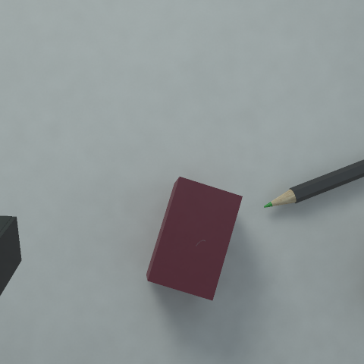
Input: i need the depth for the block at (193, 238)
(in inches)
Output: 8.8 in
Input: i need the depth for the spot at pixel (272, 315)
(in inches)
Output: 10.1 in
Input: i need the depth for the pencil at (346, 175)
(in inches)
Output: 10.2 in
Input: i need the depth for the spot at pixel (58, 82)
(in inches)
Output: 10.2 in
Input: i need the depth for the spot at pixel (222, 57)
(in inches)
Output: 10.6 in
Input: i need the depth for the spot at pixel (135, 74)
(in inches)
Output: 10.4 in
